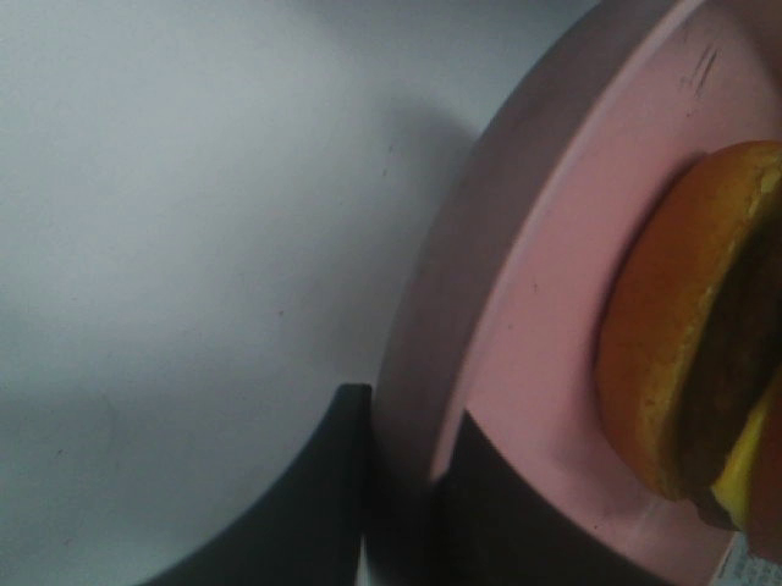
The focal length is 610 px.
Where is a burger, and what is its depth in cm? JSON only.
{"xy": [683, 331], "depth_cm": 12.9}
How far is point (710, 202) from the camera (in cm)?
13.4
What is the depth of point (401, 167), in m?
0.251
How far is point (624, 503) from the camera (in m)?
0.156
